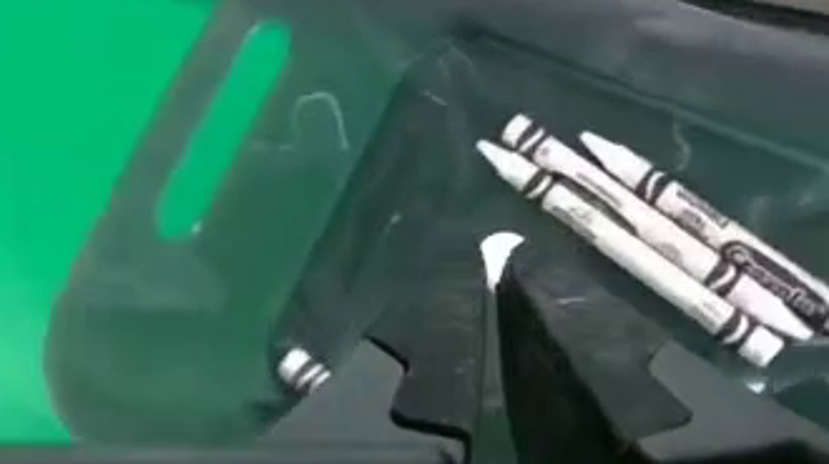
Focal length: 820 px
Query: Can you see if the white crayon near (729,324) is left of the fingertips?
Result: No
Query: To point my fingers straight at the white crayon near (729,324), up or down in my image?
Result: down
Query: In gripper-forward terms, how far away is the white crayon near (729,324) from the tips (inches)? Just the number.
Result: 3
